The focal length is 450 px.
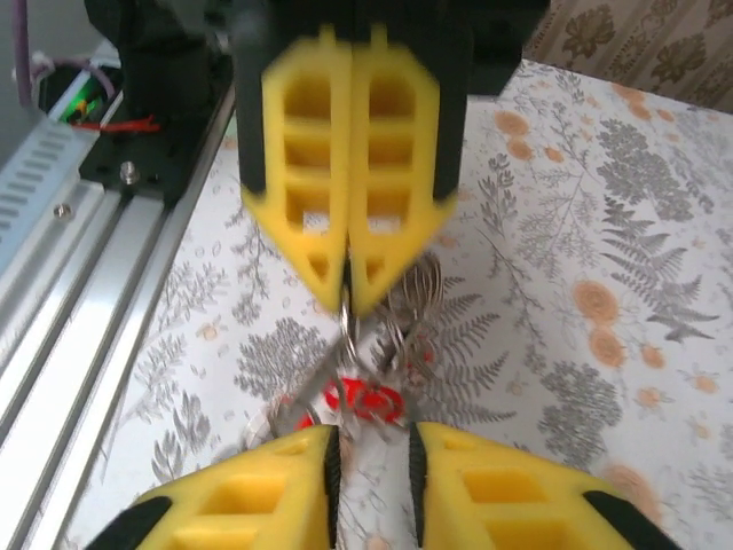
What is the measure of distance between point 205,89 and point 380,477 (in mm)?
311

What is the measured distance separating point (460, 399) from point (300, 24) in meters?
0.25

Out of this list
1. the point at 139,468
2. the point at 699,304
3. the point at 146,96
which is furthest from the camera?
the point at 699,304

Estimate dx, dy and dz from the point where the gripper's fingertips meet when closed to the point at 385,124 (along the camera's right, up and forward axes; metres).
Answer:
(0.002, 0.069, 0.007)

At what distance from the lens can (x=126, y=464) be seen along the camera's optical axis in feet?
0.75

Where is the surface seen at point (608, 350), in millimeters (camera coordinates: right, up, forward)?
(181, -57, 336)

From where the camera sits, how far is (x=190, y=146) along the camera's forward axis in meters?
0.34

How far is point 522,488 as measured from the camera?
0.236 feet

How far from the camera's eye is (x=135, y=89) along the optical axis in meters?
0.33

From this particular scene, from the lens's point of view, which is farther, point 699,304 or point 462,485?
point 699,304

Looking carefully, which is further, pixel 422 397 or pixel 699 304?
pixel 699 304

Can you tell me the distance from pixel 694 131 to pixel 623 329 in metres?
0.37

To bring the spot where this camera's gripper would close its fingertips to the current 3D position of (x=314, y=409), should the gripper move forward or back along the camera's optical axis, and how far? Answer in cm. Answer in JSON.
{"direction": "forward", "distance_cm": 17.1}

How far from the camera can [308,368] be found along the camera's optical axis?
0.910 ft

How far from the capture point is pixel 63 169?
31.8 cm

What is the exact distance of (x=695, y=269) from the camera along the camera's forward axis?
40.8 centimetres

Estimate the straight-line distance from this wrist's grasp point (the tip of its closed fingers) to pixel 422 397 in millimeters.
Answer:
198

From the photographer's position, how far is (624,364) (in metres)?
0.33

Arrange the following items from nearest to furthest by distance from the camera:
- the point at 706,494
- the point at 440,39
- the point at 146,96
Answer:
the point at 440,39
the point at 706,494
the point at 146,96

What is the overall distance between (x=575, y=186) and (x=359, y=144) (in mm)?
398

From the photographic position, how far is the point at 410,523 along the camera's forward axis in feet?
0.79

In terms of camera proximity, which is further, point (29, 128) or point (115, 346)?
point (29, 128)

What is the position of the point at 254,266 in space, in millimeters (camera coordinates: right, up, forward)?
(-80, 6, 309)

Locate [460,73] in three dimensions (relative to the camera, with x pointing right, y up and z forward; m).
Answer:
(0.020, 0.044, 0.097)

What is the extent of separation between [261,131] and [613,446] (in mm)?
305

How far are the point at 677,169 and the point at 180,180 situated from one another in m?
0.52

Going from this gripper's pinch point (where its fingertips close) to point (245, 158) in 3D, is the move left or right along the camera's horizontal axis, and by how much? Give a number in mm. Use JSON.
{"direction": "left", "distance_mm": 29}
